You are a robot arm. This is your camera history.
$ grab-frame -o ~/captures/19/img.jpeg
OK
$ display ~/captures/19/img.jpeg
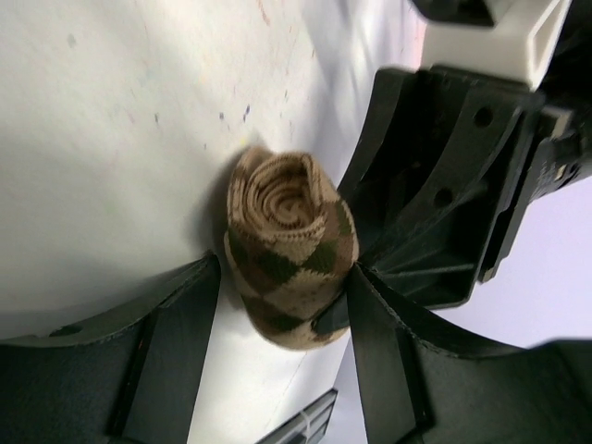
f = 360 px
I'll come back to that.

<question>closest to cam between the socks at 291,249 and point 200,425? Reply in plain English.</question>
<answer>Of the two, the socks at 291,249 and point 200,425, the one nearest the camera is the socks at 291,249.</answer>
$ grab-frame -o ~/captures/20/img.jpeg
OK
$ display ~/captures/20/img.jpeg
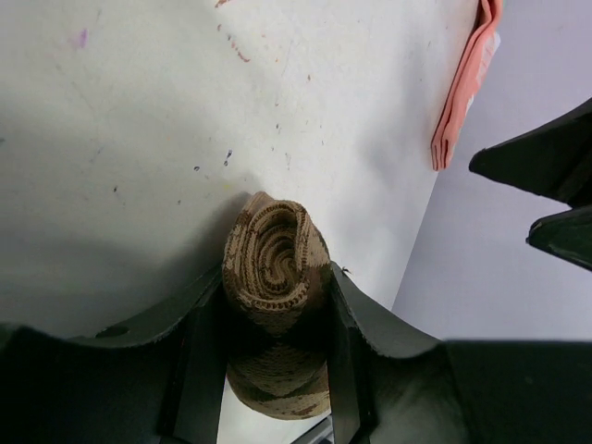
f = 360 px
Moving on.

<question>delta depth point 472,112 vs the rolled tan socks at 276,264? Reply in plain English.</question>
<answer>The depth gap between the rolled tan socks at 276,264 and the farther point 472,112 is 47.0 centimeters.</answer>
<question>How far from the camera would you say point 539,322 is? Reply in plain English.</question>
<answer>Point 539,322 has a depth from the camera of 49.7 centimeters.</answer>
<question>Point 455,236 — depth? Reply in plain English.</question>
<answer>The camera sees point 455,236 at a depth of 56.4 centimeters.</answer>
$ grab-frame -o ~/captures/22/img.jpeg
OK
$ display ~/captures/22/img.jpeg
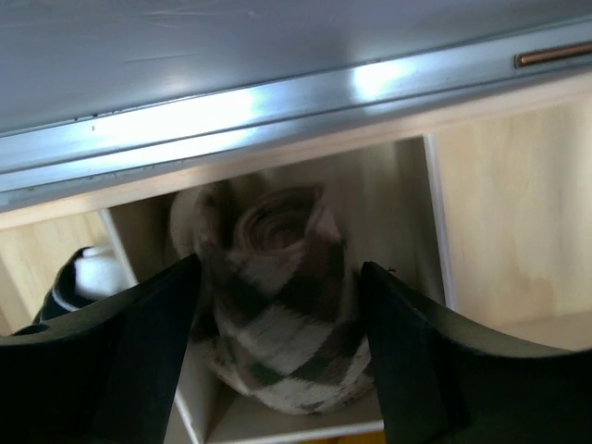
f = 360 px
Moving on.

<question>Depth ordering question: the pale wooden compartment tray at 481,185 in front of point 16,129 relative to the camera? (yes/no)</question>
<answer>Yes</answer>
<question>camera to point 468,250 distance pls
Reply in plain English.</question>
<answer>Point 468,250 appears at a camera distance of 16.2 centimeters.</answer>
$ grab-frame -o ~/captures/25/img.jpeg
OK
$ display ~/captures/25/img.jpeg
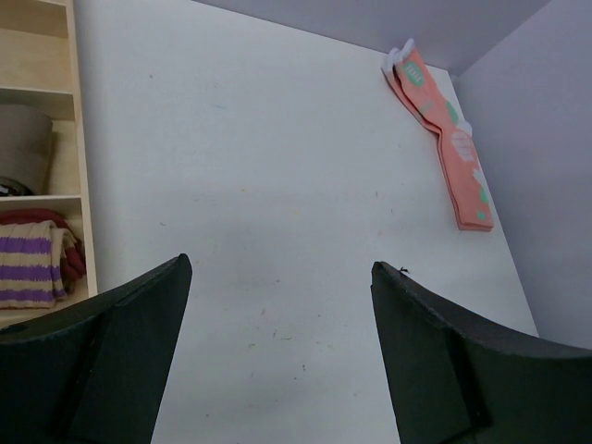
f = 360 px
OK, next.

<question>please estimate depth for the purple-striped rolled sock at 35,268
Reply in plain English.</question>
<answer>In this image, the depth of the purple-striped rolled sock at 35,268 is roughly 27.6 centimeters.</answer>
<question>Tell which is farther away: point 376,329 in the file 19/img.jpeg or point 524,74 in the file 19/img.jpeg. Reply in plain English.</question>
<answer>Comparing how far point 376,329 in the file 19/img.jpeg and point 524,74 in the file 19/img.jpeg are from the camera, the farther is point 524,74 in the file 19/img.jpeg.</answer>
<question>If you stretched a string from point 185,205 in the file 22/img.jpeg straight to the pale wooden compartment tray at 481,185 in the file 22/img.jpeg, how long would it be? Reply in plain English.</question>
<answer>A string stretched from point 185,205 in the file 22/img.jpeg to the pale wooden compartment tray at 481,185 in the file 22/img.jpeg would measure 12.2 centimeters.</answer>
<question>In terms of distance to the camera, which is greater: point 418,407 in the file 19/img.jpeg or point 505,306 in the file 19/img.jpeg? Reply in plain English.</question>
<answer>Between point 505,306 in the file 19/img.jpeg and point 418,407 in the file 19/img.jpeg, the one that lies farther from the camera is point 505,306 in the file 19/img.jpeg.</answer>
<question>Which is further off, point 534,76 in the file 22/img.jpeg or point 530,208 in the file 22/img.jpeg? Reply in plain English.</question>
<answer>Between point 530,208 in the file 22/img.jpeg and point 534,76 in the file 22/img.jpeg, the one that lies farther from the camera is point 534,76 in the file 22/img.jpeg.</answer>
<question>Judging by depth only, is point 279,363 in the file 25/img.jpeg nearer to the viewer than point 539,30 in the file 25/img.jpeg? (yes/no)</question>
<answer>Yes</answer>
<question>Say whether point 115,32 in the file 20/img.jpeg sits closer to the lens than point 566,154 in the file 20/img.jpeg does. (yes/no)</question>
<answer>Yes</answer>
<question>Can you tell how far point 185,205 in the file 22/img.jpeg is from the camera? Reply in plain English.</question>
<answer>Seen from the camera, point 185,205 in the file 22/img.jpeg lies at a depth of 13.1 centimeters.</answer>
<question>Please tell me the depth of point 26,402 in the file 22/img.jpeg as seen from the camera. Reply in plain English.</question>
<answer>From where the picture was taken, point 26,402 in the file 22/img.jpeg is about 5.8 centimeters away.</answer>
